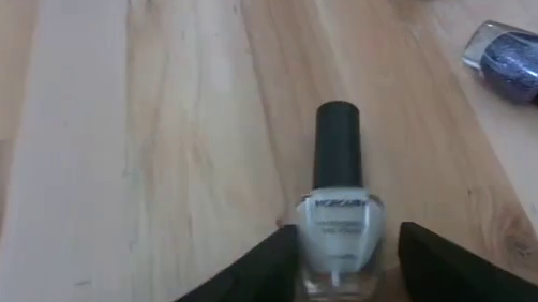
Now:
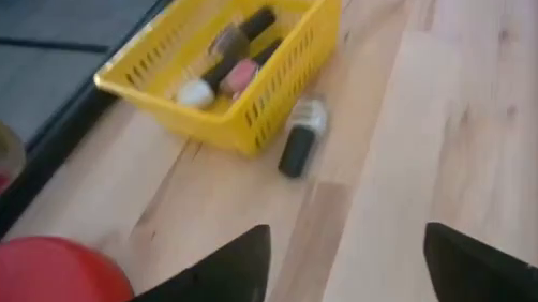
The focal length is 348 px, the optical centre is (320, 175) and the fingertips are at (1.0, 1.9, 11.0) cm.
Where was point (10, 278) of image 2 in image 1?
out of view
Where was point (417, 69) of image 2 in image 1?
out of view
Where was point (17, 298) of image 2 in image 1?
out of view
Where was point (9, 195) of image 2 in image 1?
out of view
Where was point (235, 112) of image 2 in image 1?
out of view
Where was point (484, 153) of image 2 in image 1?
[180, 30]
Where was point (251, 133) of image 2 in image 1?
out of view
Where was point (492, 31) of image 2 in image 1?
out of view
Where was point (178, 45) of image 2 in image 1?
out of view
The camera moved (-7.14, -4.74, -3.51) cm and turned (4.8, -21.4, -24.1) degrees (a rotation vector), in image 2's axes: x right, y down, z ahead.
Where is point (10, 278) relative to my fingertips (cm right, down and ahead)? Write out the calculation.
In image 1: out of view, so can't triangulate
Depth by eye ≈ 18.9 cm
Right of the camera ≈ -17.1 cm
Down from the camera ≈ 5.7 cm
From the fingertips = (right, down, depth) - fingertips = (-17.1, 5.7, 18.9) - (1.0, 1.9, 11.0) = (-18.1, 3.8, 7.9) cm
Between the fingers? no
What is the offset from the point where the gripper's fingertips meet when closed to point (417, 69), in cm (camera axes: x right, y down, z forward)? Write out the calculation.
In image 1: out of view, so can't triangulate
Depth by eye ≈ 25.3 cm
Right of the camera = (x - centre x) · depth / focal length = (417 - 320) · 25.3 / 348 = 7.1 cm
Down from the camera = (y - centre y) · depth / focal length = (69 - 175) · 25.3 / 348 = -7.7 cm
From the fingertips = (right, down, depth) - fingertips = (7.1, -7.7, 25.3) - (1.0, 1.9, 11.0) = (6.1, -9.6, 14.3) cm
Between the fingers? no
